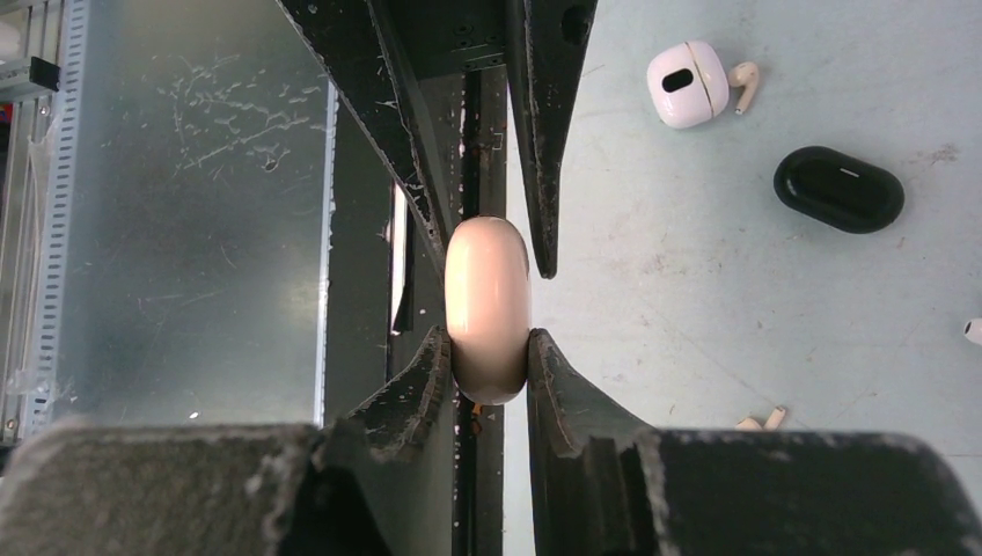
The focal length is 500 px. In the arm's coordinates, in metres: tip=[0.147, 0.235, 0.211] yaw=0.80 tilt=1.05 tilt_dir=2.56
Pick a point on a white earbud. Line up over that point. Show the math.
White earbud: at (745, 74)
Where the gripper would land: (593, 342)
Offset right in the picture: about 0.105 m
Offset up in the picture: about 0.166 m
Picture right, in the arm's axes = (cos(yaw), sin(yaw)) = (cos(0.80), sin(0.80)) = (0.697, 0.717)
Picture up, in the arm's axes = (-sin(yaw), cos(yaw)) = (-0.717, 0.697)
Move = offset right * picture right + offset up * picture up = 0.105 * (0.697, 0.717) + 0.166 * (-0.717, 0.697) = (-0.046, 0.191) m
New position = tip + move = (0.147, 0.235) + (-0.046, 0.191) = (0.101, 0.426) m
Length of the move = sqrt((-0.046)^2 + 0.191^2) = 0.196 m
Lined up to begin with (within 0.02 m)? 0.196 >= 0.02, so no
